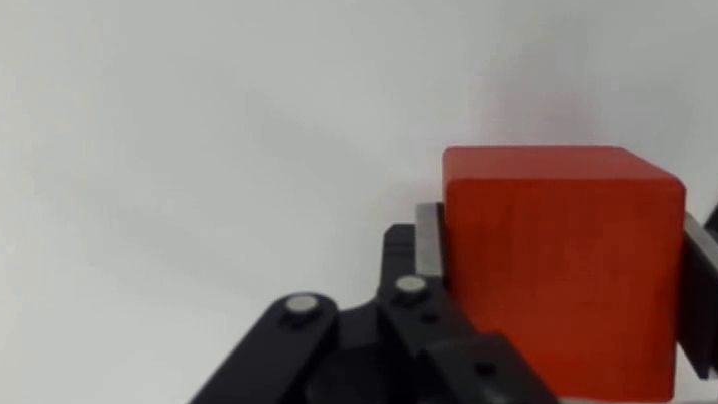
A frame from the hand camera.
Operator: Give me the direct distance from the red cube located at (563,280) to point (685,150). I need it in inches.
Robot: It's about 3.7 in.
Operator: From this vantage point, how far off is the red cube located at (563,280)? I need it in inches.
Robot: Its depth is about 6.1 in.
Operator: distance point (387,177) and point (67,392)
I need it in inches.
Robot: Approximately 5.7 in.
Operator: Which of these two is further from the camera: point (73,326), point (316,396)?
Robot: point (73,326)
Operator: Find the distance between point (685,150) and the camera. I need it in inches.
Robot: It's 8.7 in away.
